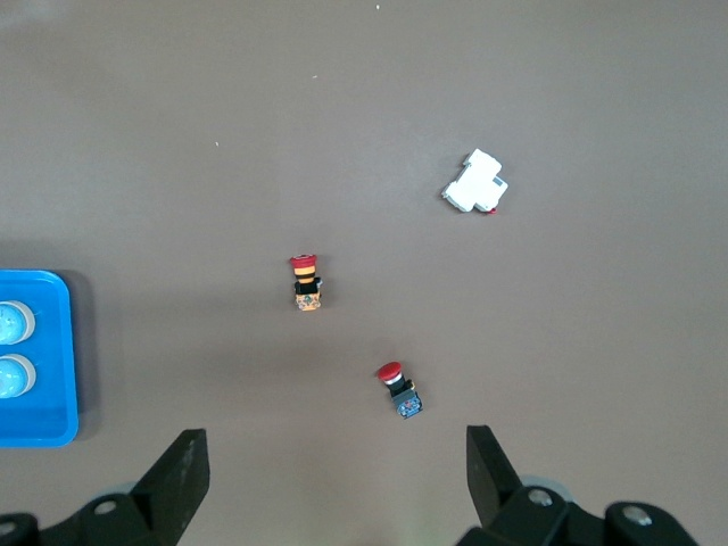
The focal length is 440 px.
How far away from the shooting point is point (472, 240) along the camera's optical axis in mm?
647

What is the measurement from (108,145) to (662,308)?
2.799 feet

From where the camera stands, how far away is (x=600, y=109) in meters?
0.624

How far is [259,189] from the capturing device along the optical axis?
637 millimetres

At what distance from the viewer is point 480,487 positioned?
0.435ft

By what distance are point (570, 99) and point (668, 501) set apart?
2.112 ft

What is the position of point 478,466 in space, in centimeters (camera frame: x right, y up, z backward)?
(3.4, -5.8, -13.3)

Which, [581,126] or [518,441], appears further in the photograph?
[518,441]

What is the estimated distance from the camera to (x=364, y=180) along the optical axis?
63.6cm

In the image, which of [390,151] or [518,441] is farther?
[518,441]

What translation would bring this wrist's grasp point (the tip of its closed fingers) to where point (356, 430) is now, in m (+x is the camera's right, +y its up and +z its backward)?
(-0.005, -0.181, -0.516)

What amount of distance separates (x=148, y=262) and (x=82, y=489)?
38.3cm

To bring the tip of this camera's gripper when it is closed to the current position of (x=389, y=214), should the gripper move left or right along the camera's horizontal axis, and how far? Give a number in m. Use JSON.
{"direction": "right", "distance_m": 0.044}

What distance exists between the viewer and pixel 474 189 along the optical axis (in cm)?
60.5

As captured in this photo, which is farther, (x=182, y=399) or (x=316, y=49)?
(x=182, y=399)

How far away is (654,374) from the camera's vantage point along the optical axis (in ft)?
2.201

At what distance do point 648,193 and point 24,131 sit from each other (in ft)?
2.982

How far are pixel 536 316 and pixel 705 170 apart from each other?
32.2cm

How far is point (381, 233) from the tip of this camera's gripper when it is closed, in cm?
49.7

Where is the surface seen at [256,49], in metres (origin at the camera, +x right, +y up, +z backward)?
(-0.155, 0.317, -0.614)

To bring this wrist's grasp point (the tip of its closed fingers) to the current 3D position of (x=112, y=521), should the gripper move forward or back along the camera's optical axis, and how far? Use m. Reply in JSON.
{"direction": "back", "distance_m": 0.065}

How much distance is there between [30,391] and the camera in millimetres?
669

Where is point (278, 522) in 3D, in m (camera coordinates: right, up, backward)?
(-0.141, -0.396, -0.698)

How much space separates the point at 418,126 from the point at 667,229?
0.398m

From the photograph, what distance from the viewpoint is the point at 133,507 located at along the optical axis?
103 millimetres
